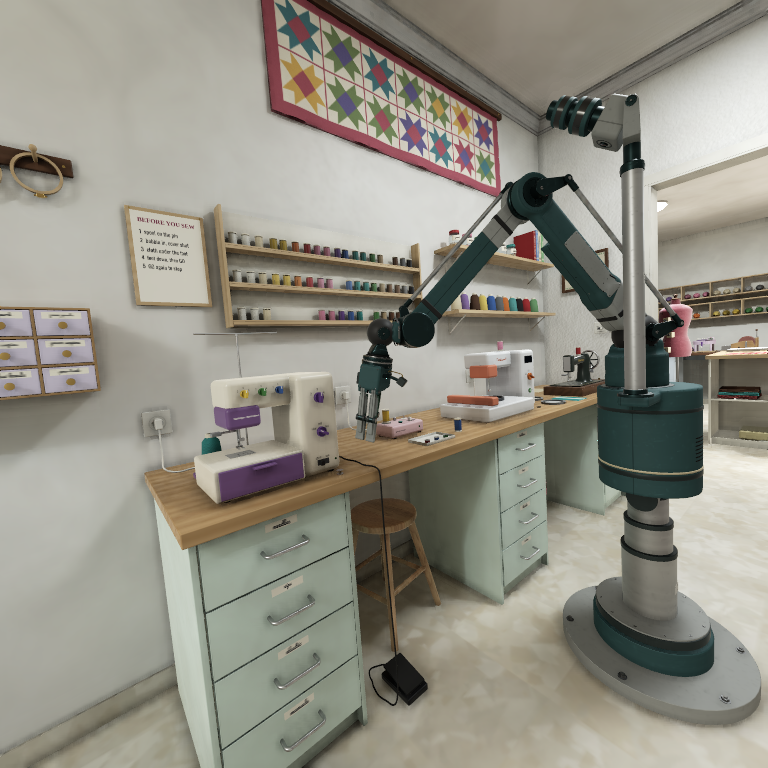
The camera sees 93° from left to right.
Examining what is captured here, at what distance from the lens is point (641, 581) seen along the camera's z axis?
1.231 metres

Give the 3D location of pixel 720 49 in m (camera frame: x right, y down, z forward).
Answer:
(1.878, -1.867, 2.009)

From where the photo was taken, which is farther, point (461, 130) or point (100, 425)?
point (461, 130)

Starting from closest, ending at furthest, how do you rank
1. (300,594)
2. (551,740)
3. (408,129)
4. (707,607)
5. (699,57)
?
(300,594), (551,740), (707,607), (408,129), (699,57)

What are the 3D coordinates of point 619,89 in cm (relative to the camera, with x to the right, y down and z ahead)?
(155.3, -194.2, 237.4)

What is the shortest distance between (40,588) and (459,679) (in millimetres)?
1343

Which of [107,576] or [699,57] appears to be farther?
[699,57]

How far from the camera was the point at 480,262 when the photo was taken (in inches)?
44.05

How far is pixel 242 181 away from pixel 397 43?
49.86 inches

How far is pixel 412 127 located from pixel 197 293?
1499 millimetres

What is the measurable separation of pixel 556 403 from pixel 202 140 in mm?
1988

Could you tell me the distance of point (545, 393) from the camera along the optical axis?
2.341 metres

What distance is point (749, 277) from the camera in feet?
16.454

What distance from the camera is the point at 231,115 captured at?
4.520 ft

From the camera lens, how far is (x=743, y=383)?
3.651 meters

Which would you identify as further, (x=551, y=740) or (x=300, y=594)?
(x=551, y=740)

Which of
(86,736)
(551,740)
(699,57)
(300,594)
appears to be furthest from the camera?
(699,57)

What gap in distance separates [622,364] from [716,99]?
207.6cm

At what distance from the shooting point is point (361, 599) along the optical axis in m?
1.665

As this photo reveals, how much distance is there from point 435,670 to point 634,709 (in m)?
0.603

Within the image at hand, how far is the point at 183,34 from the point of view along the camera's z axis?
1271 mm

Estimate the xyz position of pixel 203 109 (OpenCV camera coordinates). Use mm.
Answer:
(-660, -1003, 1316)

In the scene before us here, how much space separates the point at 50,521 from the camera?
3.523 ft
